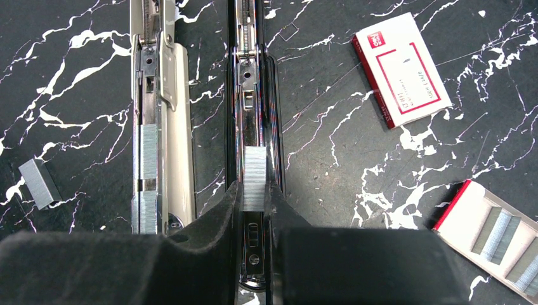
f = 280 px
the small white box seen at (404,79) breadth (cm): 4
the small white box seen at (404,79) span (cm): 7
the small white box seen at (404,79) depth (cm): 18
